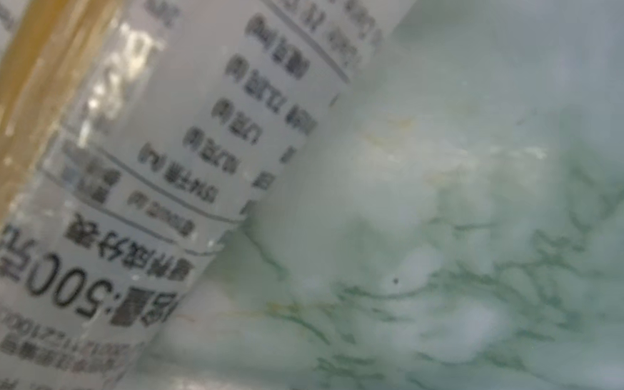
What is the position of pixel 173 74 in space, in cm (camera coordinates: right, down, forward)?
(-2.0, -1.6, 6.6)

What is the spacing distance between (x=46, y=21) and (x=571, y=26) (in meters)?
0.086

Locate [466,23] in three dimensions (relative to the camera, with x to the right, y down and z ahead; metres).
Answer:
(0.025, -0.028, 0.095)

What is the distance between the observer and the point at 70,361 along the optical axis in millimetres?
77

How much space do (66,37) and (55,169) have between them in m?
0.017

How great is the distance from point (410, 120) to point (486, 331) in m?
0.042

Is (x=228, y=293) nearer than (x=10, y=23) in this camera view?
No

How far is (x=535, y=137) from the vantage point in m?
0.098

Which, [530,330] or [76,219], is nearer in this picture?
[76,219]

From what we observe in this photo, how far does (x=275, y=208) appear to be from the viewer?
3.87 inches

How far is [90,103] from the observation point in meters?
0.064

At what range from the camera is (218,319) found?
0.332ft

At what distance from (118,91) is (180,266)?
0.031 meters

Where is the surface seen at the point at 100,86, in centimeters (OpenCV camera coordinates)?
(-3.0, -1.4, 6.4)

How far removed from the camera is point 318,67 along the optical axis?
0.077m

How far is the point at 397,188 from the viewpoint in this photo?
99mm

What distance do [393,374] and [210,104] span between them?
0.067m

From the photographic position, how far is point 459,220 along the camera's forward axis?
0.329 feet

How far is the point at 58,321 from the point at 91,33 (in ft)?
0.144

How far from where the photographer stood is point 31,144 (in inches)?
2.50

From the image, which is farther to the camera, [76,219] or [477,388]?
[477,388]
